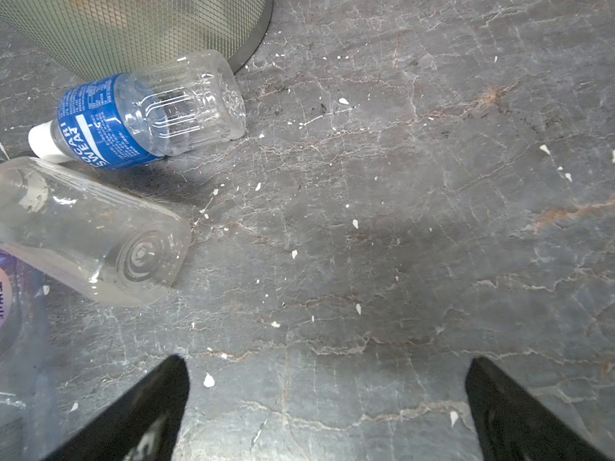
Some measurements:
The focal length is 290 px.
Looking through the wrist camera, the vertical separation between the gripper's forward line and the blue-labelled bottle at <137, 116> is 4.8 cm up.
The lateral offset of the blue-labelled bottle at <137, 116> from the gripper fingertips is 13.3 cm to the left.
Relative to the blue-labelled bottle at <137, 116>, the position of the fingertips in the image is lower.
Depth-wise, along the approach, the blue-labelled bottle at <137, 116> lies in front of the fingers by 14.8 cm.
